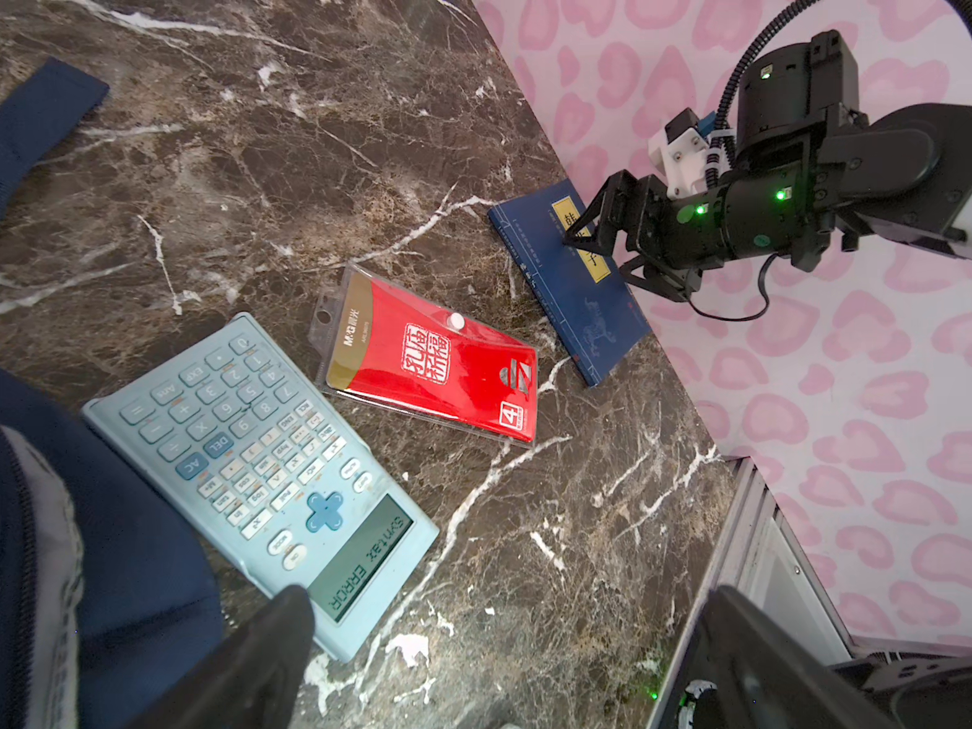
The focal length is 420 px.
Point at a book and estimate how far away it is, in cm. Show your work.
Location: (576, 282)
Opposite edges: (526, 195), (622, 357)
Size in pixels = √((622 - 526)² + (357 - 195)²) = 188 px
Real size ≈ 18.2 cm
Distance = focal length × real size / size in pixels = 420 × 18.2 / 188 = 40.7 cm
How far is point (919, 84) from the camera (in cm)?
35.0
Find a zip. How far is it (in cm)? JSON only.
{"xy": [23, 646], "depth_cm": 10.8}
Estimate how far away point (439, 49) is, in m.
0.423
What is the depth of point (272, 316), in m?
0.249
